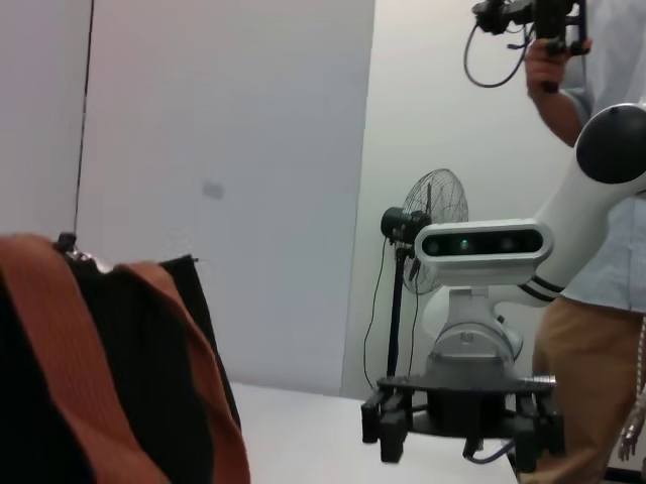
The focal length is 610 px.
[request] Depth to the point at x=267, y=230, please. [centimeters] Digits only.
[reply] 85.0
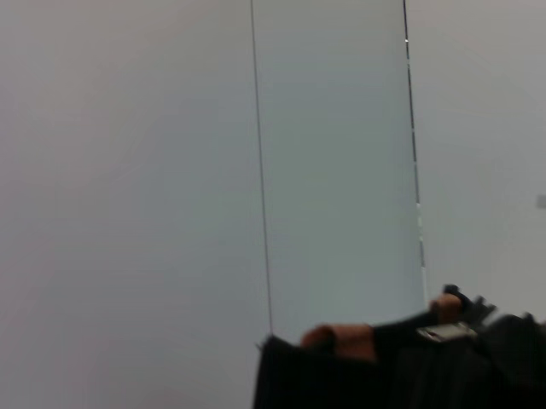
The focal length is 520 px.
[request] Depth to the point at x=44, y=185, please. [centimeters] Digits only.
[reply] 40.7
